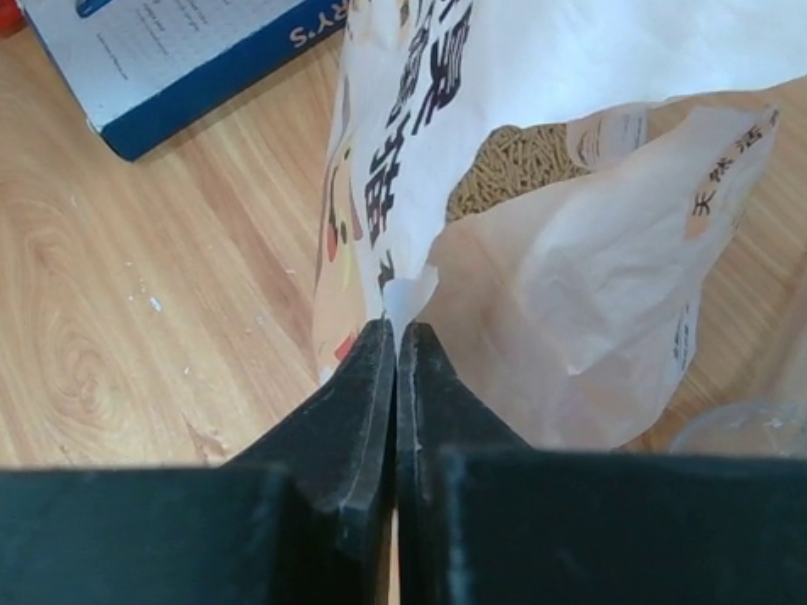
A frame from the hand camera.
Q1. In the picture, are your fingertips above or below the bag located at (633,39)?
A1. below

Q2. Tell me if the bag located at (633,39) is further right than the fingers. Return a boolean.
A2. true

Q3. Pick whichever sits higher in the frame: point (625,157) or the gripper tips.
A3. point (625,157)

